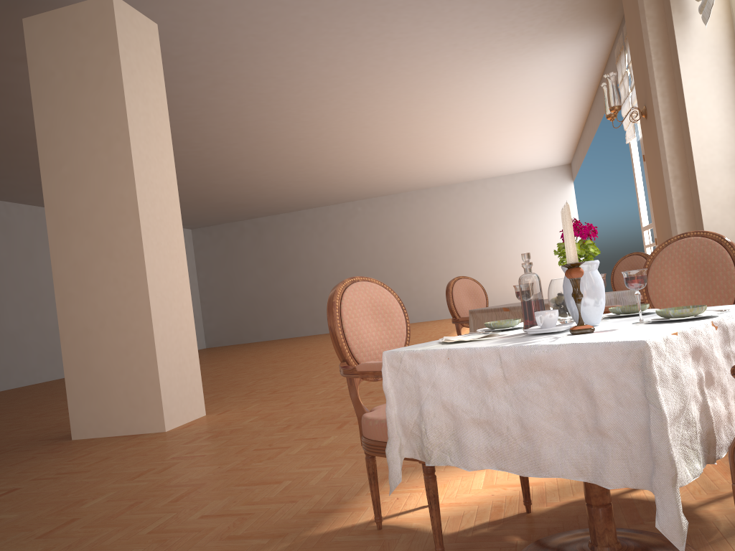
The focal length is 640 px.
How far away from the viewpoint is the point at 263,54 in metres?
7.81

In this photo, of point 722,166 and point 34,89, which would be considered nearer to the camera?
point 722,166

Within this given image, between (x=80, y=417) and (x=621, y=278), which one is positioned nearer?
(x=621, y=278)

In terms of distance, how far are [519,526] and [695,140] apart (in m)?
3.16

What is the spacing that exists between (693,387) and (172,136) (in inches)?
412

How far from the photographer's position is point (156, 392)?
5.14 metres

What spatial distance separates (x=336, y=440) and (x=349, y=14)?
5.02 m

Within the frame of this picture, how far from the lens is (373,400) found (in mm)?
5316

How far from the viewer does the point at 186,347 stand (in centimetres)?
561

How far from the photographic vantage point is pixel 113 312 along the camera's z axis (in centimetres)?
524

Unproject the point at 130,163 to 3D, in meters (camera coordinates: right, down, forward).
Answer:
(-1.93, -0.98, 5.19)

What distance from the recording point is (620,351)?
4.28 ft

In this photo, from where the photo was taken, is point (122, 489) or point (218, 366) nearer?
point (122, 489)

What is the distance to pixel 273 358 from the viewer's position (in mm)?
12015

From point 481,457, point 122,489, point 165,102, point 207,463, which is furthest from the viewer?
point 165,102

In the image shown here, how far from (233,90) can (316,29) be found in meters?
2.06

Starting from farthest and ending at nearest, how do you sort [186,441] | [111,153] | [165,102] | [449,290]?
1. [165,102]
2. [111,153]
3. [449,290]
4. [186,441]

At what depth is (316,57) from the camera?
8128 mm

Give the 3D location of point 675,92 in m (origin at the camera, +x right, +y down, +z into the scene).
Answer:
(2.13, -1.32, 4.40)

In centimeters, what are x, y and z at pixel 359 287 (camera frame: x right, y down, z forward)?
(-3, 2, 247)

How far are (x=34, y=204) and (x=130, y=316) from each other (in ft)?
36.2

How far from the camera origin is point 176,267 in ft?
18.4

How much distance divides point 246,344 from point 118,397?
1519 centimetres
